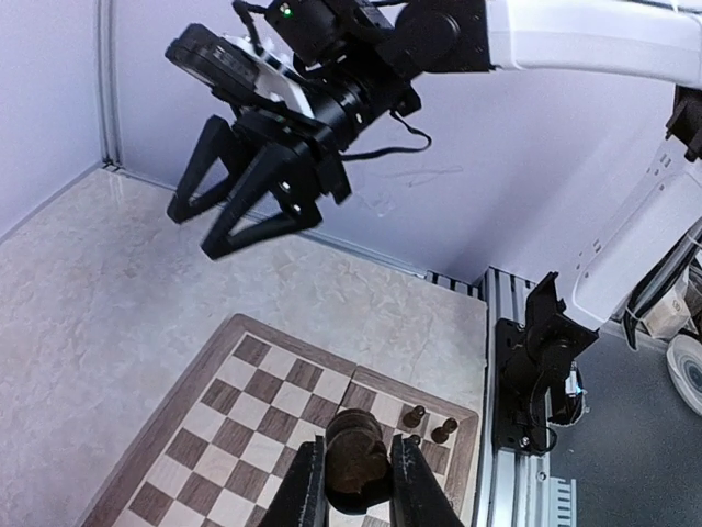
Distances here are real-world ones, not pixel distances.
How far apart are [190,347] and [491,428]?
1.147 feet

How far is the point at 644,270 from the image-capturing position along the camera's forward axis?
28.1cm

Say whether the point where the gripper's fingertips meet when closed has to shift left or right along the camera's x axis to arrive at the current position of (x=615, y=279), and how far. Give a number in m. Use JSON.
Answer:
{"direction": "right", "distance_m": 0.239}

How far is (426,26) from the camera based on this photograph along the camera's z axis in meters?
0.21

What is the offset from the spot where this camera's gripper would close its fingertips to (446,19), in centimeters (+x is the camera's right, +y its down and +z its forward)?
(5.8, -20.3, 11.0)

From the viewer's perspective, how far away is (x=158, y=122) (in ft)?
1.96

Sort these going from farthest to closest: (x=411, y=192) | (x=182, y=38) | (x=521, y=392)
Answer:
1. (x=411, y=192)
2. (x=521, y=392)
3. (x=182, y=38)

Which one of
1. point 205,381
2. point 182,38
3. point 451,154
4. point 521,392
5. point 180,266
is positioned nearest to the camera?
point 182,38

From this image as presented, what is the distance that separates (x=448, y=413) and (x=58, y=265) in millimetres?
521

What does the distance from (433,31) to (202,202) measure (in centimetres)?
19.2

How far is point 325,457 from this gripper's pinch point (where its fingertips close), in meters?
0.01

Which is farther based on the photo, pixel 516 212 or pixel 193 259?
pixel 516 212

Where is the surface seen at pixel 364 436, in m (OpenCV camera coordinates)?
(0.003, 0.042, 0.088)

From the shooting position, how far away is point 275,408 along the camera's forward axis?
340mm

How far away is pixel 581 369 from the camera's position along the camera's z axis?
19.07 inches

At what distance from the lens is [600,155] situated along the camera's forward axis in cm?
45.8

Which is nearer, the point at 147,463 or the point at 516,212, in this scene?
the point at 147,463

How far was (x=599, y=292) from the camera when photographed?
0.31 m

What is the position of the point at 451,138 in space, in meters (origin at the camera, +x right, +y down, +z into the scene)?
(0.137, -0.173, 0.507)

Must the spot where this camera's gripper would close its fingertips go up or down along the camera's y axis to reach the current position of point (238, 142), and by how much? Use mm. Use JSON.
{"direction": "up", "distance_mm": 136}

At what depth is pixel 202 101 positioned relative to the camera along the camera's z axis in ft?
1.81

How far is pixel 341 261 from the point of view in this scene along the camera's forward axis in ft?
1.80

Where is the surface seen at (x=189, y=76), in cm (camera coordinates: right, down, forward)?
(-25.9, -29.8, 53.0)

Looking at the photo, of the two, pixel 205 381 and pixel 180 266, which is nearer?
pixel 205 381

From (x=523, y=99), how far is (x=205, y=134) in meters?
0.40

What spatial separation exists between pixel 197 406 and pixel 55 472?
165mm

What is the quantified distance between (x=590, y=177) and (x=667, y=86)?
0.18m
